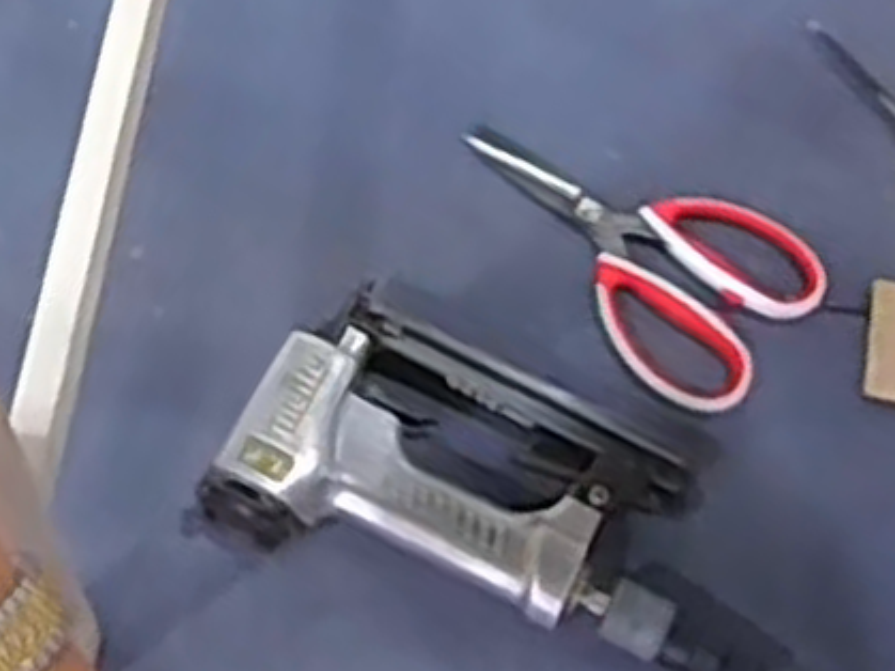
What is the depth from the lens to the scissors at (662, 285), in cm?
78.3
